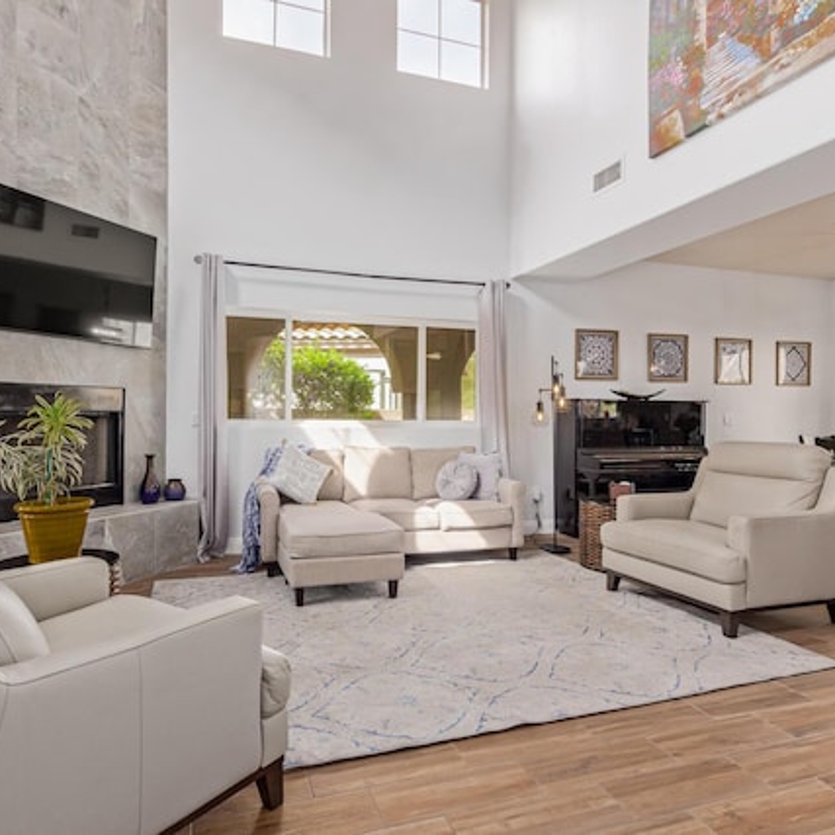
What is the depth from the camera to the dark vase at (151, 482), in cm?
491.8
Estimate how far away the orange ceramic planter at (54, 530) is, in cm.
296.9
